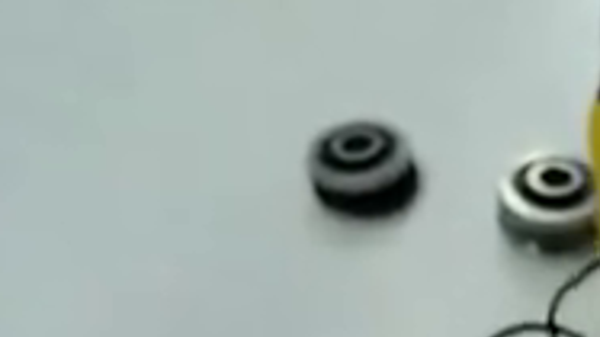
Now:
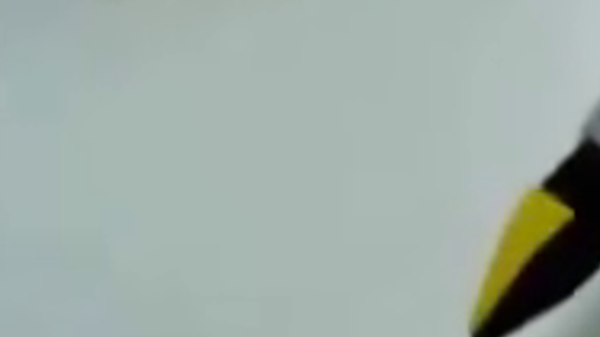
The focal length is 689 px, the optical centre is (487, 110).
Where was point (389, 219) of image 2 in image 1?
[327, 32]
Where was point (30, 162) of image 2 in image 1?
[65, 30]
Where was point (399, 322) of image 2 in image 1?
[327, 80]
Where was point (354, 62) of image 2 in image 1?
out of view
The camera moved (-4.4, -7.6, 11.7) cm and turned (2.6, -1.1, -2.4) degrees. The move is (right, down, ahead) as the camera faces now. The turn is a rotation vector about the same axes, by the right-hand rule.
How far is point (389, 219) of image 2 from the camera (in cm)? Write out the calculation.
Match in image 1: (327, 32)
Lens distortion: small
Without the rotation = (327, 32) rotated by (-2.6, 1.1, 2.4) degrees = (344, 57)
Shift in y = 57 - 219 = -162 px
Pixels from centre = 57 - 110 = -53 px
Depth = (focal length · move down - pixels from centre · move ahead) / shift = (689 · (-7.6) - (-53) · 11.7) / (-162) = (-5236.4 - (-620.1)) / (-162) = -4616.3 / (-162) = 28.5 cm
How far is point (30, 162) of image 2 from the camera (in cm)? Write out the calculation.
Match in image 1: (65, 30)
Lens distortion: too large to triangulate
Depth ≈ 30.3 cm
